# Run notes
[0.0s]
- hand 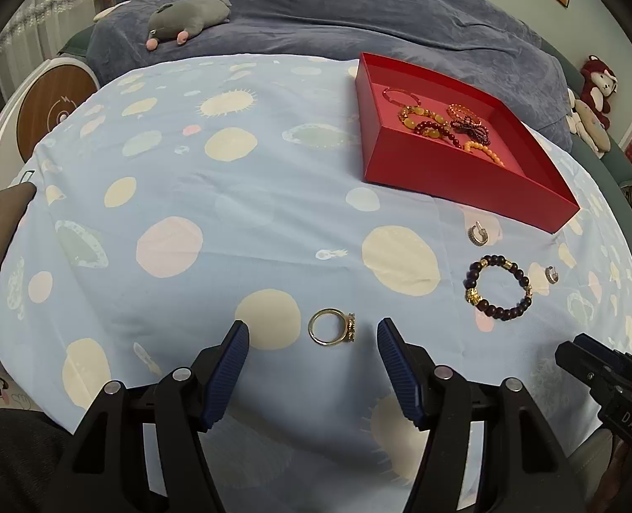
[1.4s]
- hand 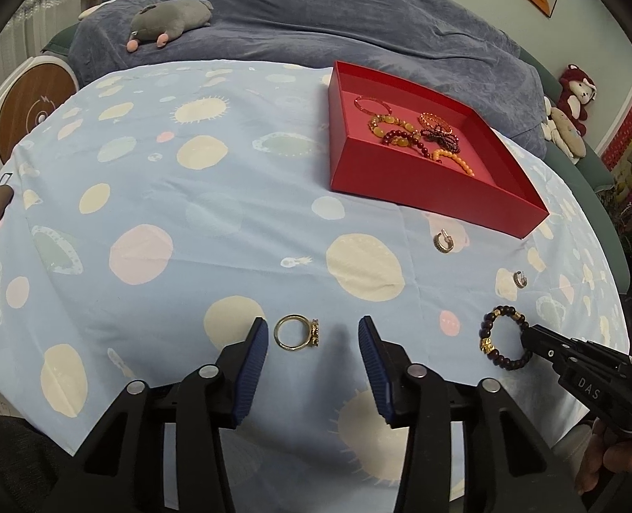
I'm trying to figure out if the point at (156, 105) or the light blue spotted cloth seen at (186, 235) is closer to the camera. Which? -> The light blue spotted cloth seen at (186, 235).
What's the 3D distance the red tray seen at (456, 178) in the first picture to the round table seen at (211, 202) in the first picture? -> Approximately 181 mm.
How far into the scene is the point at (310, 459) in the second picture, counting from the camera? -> Approximately 98 mm.
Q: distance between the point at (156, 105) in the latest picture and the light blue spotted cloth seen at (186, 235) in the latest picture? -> Approximately 228 mm.
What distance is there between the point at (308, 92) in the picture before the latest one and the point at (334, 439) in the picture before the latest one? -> Approximately 331 mm.
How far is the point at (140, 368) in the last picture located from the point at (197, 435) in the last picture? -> Approximately 84 mm.
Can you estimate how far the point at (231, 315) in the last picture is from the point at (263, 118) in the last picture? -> Approximately 208 mm.
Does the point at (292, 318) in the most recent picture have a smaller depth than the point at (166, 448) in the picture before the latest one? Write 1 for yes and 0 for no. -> 0
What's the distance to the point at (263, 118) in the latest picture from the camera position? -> Approximately 239 mm.
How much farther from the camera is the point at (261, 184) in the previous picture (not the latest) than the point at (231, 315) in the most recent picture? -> 44 mm.
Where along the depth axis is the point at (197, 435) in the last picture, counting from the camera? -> Approximately 48 mm.
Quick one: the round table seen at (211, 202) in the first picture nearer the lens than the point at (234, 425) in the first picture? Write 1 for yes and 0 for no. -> 0
